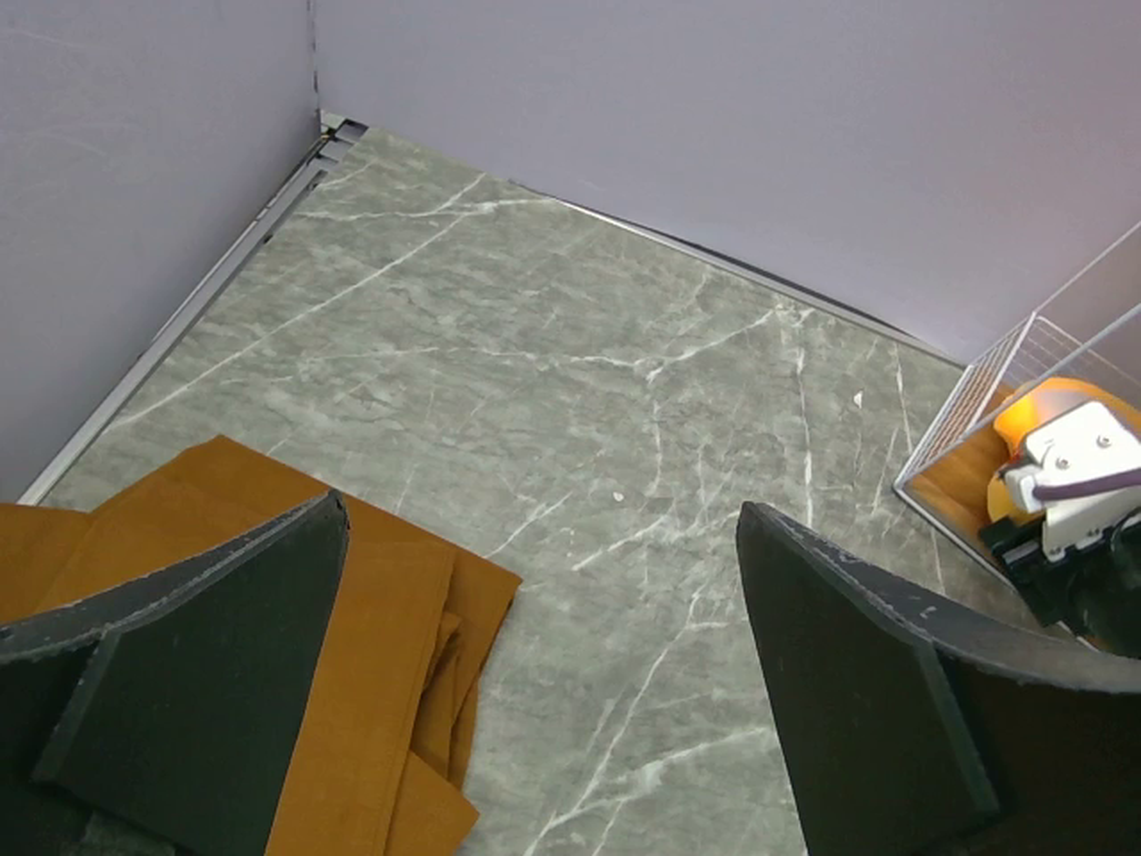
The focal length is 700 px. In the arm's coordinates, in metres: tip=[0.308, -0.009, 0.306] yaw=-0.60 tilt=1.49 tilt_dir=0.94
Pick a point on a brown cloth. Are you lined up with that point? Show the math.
Brown cloth: at (382, 749)
Going straight down, the gripper lands at: (424, 742)
Error right in the picture ~ -0.021 m
Error up in the picture ~ -0.010 m
Picture right, in the arm's axes = (cos(yaw), sin(yaw)) = (cos(-0.60), sin(-0.60)) = (0.825, -0.565)
Picture up, in the arm's axes = (-sin(yaw), cos(yaw)) = (0.565, 0.825)
Move = error right * picture right + error up * picture up = -0.021 * (0.825, -0.565) + (-0.010) * (0.565, 0.825) = (-0.023, 0.004) m
New position = tip + move = (0.308, -0.009) + (-0.023, 0.004) = (0.285, -0.005) m
Length of the move = sqrt((-0.023)**2 + 0.004**2) = 0.023 m
Lined up (within 0.02 m)? 0.023 >= 0.02, so no
